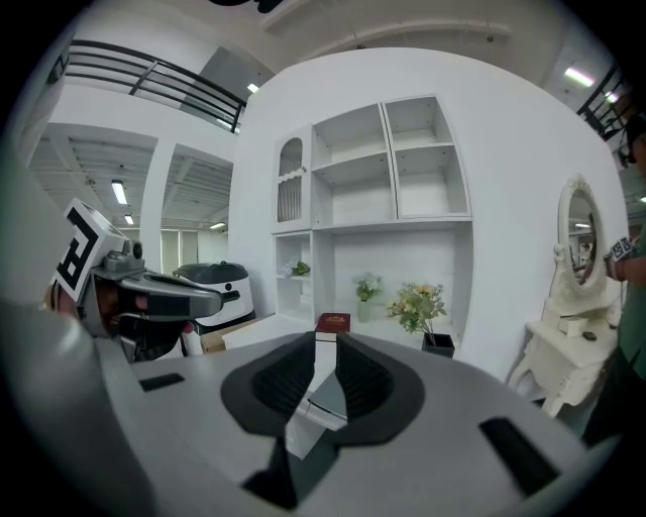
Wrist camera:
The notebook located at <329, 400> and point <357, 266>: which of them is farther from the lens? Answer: point <357, 266>
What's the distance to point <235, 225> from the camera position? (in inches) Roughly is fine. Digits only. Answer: 64
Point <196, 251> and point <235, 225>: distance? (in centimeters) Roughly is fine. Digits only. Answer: 568
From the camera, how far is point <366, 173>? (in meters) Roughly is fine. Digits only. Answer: 0.77
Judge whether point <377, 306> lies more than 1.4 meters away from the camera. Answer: No
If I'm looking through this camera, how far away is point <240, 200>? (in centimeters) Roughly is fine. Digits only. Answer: 155
